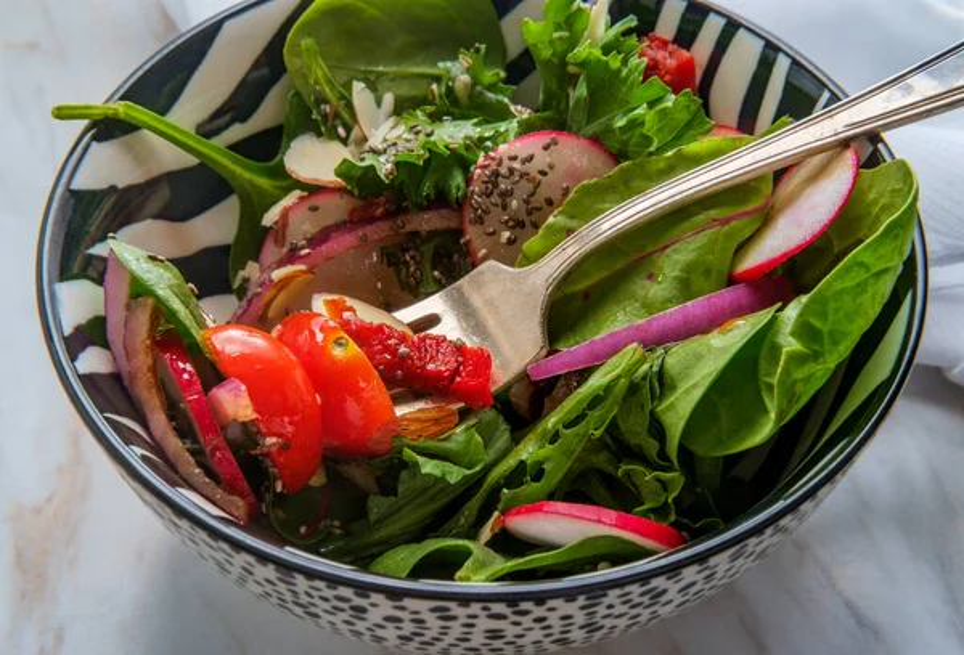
<question>distance camera the green lettuce leaf at pixel (791, 341)
(A) 22 in
(B) 43 in
(C) 11 in</question>
<answer>C</answer>
<question>I wonder if point (228, 195) is further away from the camera than the sliced red onion at pixel (672, 326).
(A) No
(B) Yes</question>
<answer>B</answer>
<question>I want to know how far point (624, 276) is from the green lettuce leaf at pixel (791, 341).
(A) 1 in
(B) 2 in</question>
<answer>B</answer>
<question>Hey, which is nearer the camera, point (959, 545) or the red tomato slice at pixel (273, 398)?
(A) point (959, 545)
(B) the red tomato slice at pixel (273, 398)</question>
<answer>B</answer>
<question>Could you tell me how far apart the sliced red onion at pixel (672, 326) and the red tomato slice at pixel (273, 398) really are?
(A) 6 in
(B) 3 in
(C) 1 in</question>
<answer>B</answer>
<question>Please give distance of point (228, 195) from point (959, 545).
(A) 2 in
(B) 3 in
(C) 7 in</question>
<answer>C</answer>
